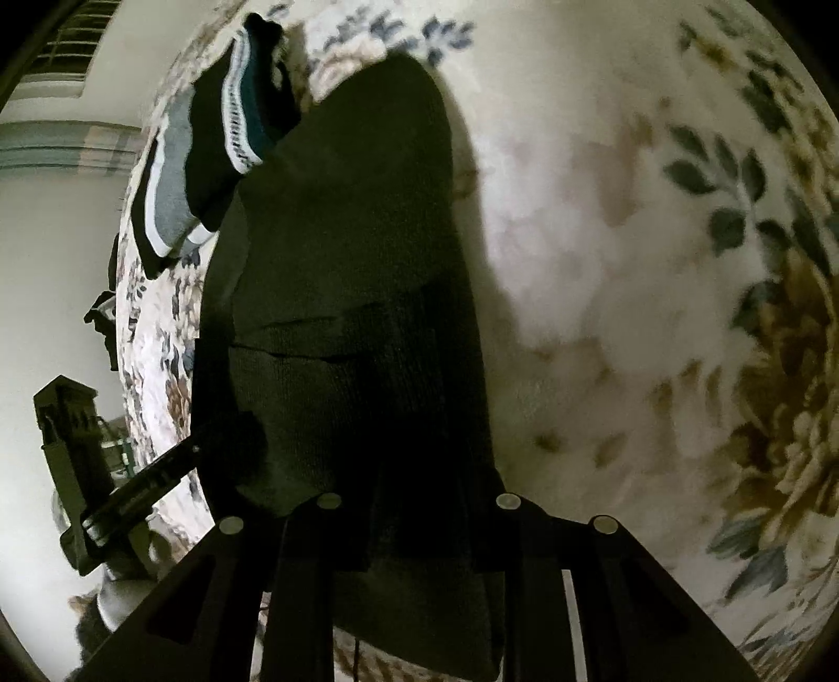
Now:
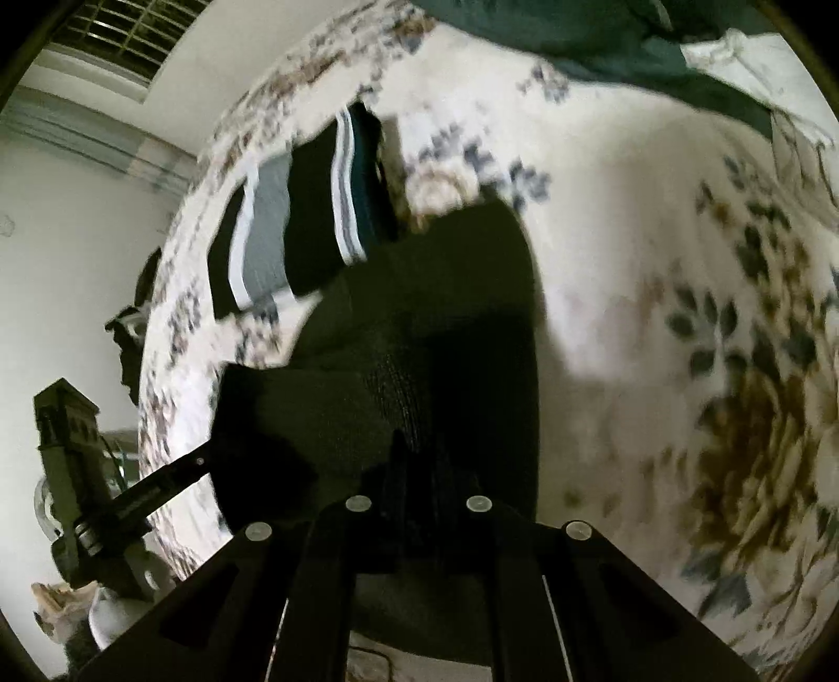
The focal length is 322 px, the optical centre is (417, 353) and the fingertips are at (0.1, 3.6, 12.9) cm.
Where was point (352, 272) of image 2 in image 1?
[244, 180]
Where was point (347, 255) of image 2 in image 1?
[241, 165]
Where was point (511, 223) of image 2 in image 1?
[419, 72]
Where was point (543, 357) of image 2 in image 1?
[480, 235]
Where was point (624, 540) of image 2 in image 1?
[630, 502]
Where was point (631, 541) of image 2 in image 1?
[640, 503]
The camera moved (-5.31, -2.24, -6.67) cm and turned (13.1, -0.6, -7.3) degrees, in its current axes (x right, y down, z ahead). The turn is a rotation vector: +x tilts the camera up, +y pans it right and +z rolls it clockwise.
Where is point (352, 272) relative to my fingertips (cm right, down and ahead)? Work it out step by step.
Match in image 1: (244, 180)
Lens distortion: too large to triangulate
Depth ≈ 28.7 cm
Right of the camera ≈ -6.0 cm
Down from the camera ≈ -7.5 cm
From the fingertips = (right, down, depth) − fingertips = (-6.0, -7.5, 28.7) − (0.1, 3.6, 12.9) = (-6.1, -11.1, 15.8) cm
Between the fingers? no
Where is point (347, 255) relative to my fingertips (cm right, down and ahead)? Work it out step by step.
Match in image 1: (241, 165)
Lens distortion: too large to triangulate
Depth ≈ 29.3 cm
Right of the camera ≈ -6.6 cm
Down from the camera ≈ -9.4 cm
From the fingertips = (right, down, depth) − fingertips = (-6.6, -9.4, 29.3) − (0.1, 3.6, 12.9) = (-6.7, -13.0, 16.4) cm
Between the fingers? no
